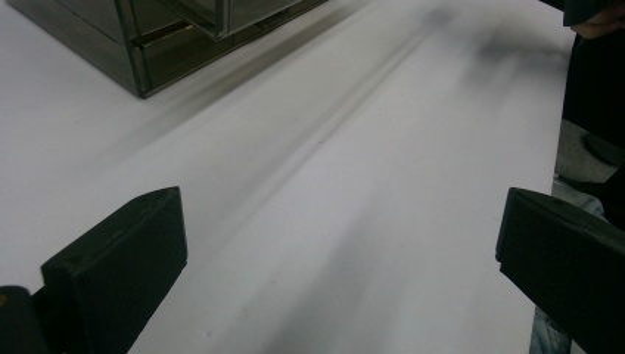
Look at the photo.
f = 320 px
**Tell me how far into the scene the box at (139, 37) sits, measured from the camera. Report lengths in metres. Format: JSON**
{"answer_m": 0.164}

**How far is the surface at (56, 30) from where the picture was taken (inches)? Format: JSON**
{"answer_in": 7.7}

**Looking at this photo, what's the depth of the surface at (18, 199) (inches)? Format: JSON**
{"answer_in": 5.6}

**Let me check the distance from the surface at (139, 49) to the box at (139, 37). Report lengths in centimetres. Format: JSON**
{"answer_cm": 0.7}

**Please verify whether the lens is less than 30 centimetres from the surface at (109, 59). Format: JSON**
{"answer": true}

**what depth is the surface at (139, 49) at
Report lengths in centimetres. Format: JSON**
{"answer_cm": 16.9}

